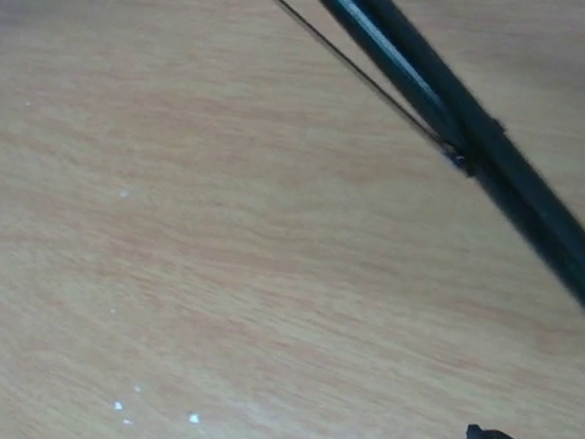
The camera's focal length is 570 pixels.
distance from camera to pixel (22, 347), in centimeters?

Approximately 29.1cm.

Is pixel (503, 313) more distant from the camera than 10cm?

yes

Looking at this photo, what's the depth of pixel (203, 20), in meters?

Roughly 0.293m.

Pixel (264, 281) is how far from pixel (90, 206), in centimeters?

My estimate is 11.1cm.

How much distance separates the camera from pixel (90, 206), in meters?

I'd estimate 0.294m.

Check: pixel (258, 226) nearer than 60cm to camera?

yes

